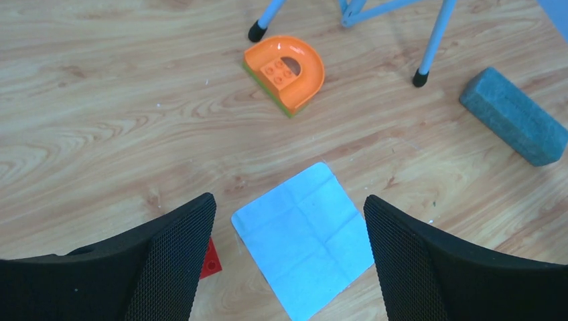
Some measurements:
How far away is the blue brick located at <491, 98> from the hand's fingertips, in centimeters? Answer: It measures 41.1 centimetres.
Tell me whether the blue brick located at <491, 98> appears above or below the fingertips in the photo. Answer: In the photo, the blue brick located at <491, 98> is above the fingertips.
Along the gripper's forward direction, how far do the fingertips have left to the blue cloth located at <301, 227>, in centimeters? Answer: It's 7.5 centimetres.
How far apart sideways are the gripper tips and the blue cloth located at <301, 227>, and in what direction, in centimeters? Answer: For the blue cloth located at <301, 227>: 1.3 centimetres right.
